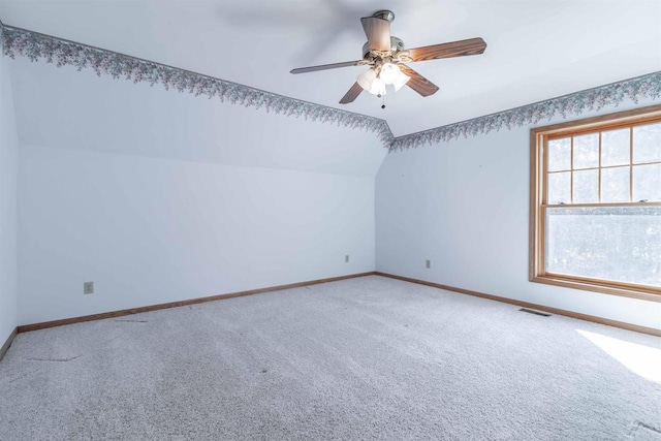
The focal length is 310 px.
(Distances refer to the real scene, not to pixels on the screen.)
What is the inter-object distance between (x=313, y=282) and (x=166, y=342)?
7.78 feet

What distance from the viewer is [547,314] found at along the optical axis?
3240mm

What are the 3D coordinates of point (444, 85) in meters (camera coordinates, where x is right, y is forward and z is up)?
(1.16, 3.16, 1.38)

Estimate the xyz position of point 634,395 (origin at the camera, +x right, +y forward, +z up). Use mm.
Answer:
(1775, 1811, -1019)

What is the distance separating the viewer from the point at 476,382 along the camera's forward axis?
1.95 metres

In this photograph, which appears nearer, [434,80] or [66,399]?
[66,399]

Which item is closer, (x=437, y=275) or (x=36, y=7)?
(x=36, y=7)

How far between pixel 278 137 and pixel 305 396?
2939 millimetres

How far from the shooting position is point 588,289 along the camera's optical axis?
9.98 ft

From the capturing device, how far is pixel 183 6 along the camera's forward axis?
1966mm

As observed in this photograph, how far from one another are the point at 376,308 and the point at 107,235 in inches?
114

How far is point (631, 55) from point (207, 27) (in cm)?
332

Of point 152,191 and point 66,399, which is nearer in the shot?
point 66,399

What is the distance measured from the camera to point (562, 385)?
1909mm

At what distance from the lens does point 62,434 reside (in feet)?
4.87

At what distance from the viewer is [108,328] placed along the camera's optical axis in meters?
2.80

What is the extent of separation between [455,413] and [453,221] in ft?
9.66

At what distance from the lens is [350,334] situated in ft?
9.00

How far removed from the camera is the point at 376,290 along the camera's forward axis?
4250 millimetres

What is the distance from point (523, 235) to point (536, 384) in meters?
2.03

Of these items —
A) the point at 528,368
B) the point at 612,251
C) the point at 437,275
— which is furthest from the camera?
the point at 437,275

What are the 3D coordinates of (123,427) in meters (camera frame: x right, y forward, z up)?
(-1.02, 1.53, -1.02)

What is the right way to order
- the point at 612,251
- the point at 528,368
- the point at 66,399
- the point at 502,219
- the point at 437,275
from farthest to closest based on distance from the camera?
the point at 437,275
the point at 502,219
the point at 612,251
the point at 528,368
the point at 66,399
